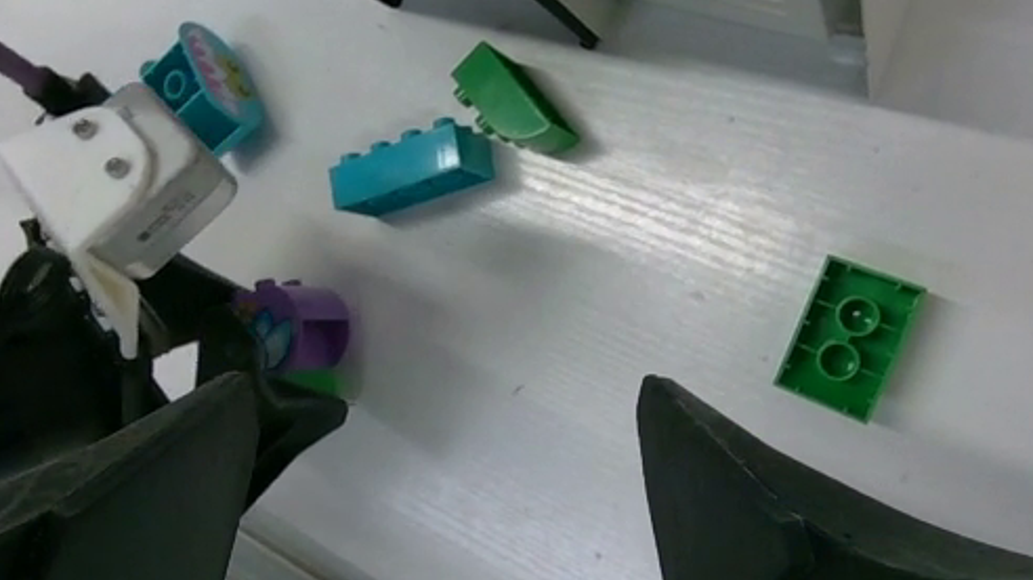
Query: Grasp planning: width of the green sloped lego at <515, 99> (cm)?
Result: 2.7cm
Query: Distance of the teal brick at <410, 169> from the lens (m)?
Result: 0.338m
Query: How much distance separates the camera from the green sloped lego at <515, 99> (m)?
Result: 0.317m
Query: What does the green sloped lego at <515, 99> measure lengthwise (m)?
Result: 0.051m
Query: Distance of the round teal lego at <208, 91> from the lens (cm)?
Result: 38.0cm
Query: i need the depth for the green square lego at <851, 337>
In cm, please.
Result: 27.1cm
